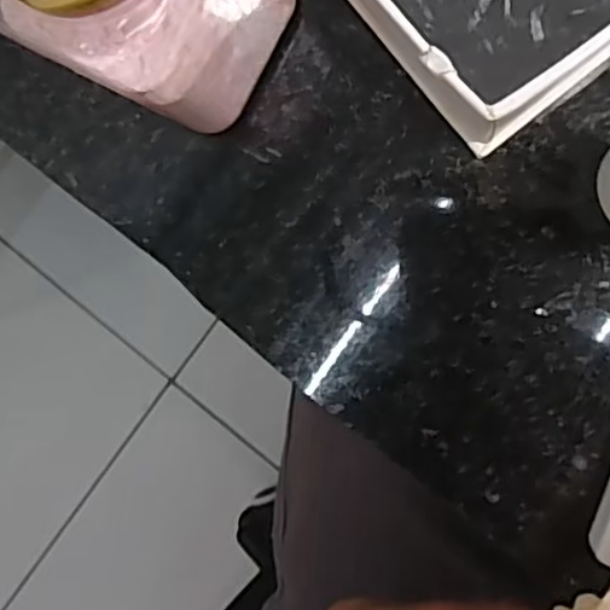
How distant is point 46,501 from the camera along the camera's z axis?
4.633ft

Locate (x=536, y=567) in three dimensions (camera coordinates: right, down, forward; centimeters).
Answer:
(4.8, 5.2, 15.9)

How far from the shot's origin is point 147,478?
1.100 metres

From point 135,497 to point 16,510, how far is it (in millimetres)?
397

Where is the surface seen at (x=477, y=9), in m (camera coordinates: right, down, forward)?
(0.033, -0.057, 0.133)

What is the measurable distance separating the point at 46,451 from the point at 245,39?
1.364 metres

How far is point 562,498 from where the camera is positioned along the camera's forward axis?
15.7 centimetres

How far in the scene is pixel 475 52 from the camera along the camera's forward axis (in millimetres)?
134

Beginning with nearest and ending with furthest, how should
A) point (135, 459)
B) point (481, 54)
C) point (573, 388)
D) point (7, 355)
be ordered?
point (481, 54), point (573, 388), point (135, 459), point (7, 355)

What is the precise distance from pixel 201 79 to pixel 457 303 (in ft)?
0.235

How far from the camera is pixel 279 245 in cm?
16.6

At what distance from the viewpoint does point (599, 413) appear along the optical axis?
0.155 metres

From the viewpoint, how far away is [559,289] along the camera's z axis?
6.12 inches

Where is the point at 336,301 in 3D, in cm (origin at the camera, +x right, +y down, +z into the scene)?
(0.7, -0.1, 16.5)

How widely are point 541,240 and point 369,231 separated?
1.47 inches

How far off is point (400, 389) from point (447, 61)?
0.070 metres

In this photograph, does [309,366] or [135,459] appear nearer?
[309,366]

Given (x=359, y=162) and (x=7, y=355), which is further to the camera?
(x=7, y=355)

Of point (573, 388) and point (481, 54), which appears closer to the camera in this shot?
point (481, 54)

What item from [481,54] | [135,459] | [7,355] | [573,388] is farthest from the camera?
[7,355]

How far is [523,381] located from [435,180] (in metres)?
0.046

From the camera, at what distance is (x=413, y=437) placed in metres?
0.163

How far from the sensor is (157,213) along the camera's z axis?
170mm
